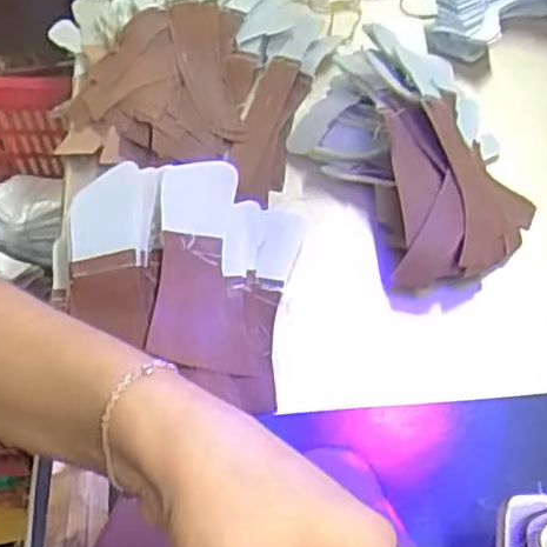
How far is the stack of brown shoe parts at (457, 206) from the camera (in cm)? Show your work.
Edges: (448, 95), (448, 282)
Real size: about 12.9 cm
Size in pixels = 282 - 95 = 187 px
Focal length: about 720 px
Depth = focal length * real size / size in pixels = 720 * 12.9 / 187 = 49.7 cm
